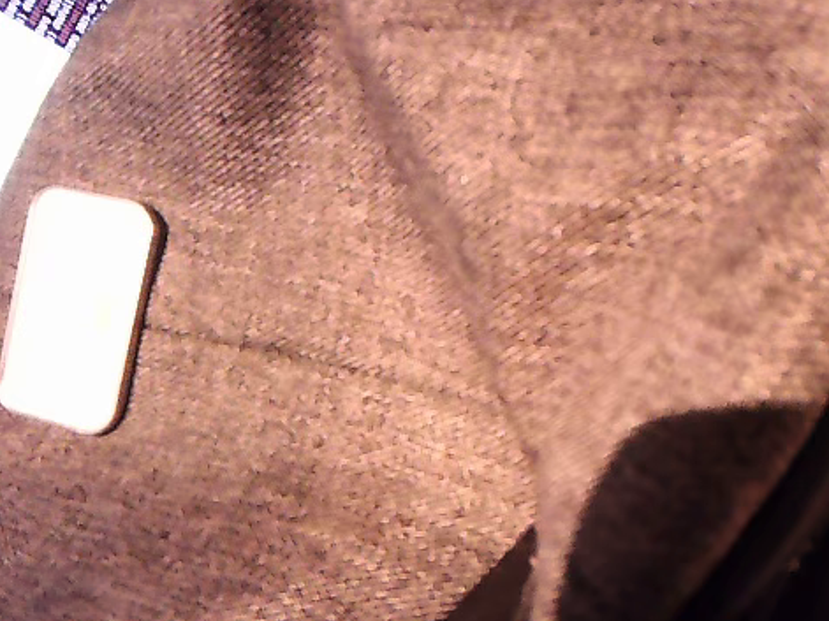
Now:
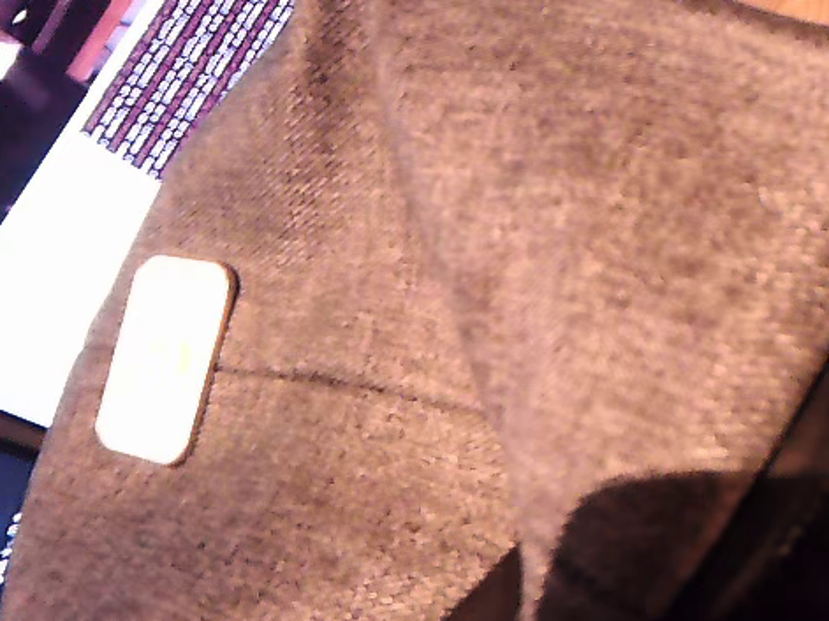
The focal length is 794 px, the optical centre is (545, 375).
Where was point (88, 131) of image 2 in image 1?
[2, 6]
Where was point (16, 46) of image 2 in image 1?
out of view
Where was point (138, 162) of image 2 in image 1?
[62, 40]
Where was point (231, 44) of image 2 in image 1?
out of view
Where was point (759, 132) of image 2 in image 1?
moved
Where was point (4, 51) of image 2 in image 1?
out of view
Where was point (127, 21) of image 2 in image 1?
out of view
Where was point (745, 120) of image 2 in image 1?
moved
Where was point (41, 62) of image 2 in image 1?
out of view
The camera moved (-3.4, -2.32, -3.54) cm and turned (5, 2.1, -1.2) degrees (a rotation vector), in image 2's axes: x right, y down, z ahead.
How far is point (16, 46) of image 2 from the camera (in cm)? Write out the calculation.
In image 1: out of view, so can't triangulate
Estimated depth ≈ 41.7 cm
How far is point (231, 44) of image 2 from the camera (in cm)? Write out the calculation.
In image 1: out of view, so can't triangulate
Estimated depth ≈ 48.0 cm
